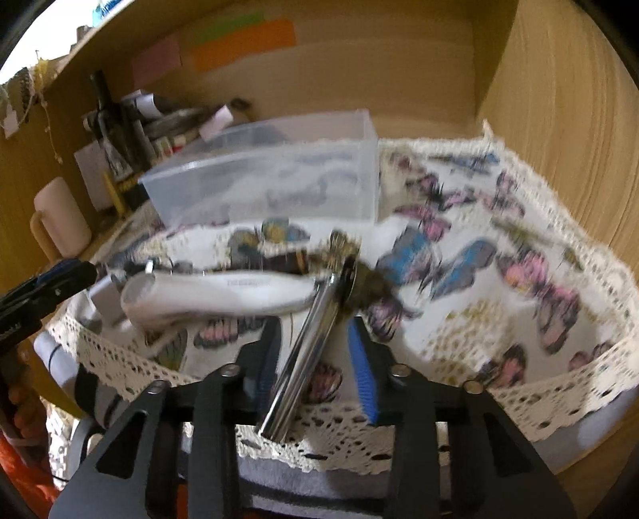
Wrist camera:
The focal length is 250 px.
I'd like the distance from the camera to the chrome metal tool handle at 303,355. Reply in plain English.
Roughly 0.119 meters.
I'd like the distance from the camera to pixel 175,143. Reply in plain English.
Roughly 0.349 meters.
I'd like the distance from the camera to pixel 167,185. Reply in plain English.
Roughly 0.221 meters.
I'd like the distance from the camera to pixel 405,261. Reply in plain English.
Roughly 0.175 meters.
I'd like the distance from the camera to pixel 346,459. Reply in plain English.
Roughly 0.082 meters.
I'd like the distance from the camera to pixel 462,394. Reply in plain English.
Roughly 0.063 meters.
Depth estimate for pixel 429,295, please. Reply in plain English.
Around 0.147 meters.
